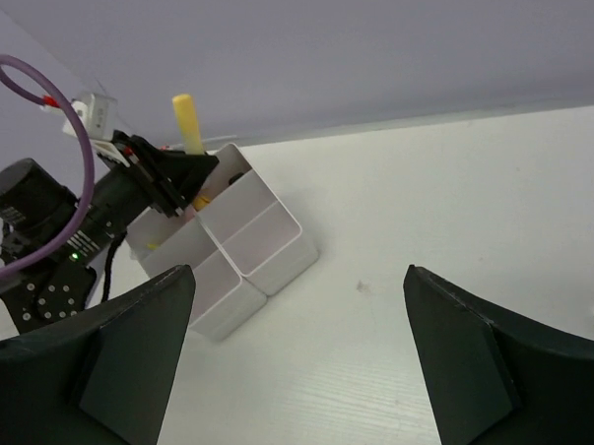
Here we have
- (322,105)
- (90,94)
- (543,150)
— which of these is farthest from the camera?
(322,105)

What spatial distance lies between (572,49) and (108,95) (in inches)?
28.59

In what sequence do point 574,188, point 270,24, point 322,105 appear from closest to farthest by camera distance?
point 574,188 → point 270,24 → point 322,105

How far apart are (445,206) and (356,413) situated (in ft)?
0.88

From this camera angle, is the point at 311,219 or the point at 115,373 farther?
the point at 311,219

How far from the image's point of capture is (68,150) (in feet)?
2.21

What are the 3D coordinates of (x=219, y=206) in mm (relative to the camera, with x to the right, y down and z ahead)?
(-102, -21, 508)

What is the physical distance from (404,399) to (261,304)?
0.21 meters

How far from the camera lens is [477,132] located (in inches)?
20.80

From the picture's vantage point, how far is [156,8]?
523mm

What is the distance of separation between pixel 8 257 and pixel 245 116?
449 mm

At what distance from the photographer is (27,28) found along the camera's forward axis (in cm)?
60.3

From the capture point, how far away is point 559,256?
16.15 inches

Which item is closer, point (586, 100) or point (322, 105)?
point (586, 100)

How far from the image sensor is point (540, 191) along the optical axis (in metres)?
0.45

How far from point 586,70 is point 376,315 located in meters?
0.40

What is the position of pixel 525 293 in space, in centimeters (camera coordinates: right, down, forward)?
(24.0, 7.5, 40.5)

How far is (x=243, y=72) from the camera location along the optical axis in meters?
0.60

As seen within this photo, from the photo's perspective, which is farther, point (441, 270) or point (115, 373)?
point (441, 270)

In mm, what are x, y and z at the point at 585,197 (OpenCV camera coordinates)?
(322, -28, 429)

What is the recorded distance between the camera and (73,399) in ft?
0.24

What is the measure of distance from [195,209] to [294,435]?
0.972 ft

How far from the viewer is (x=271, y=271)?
488mm
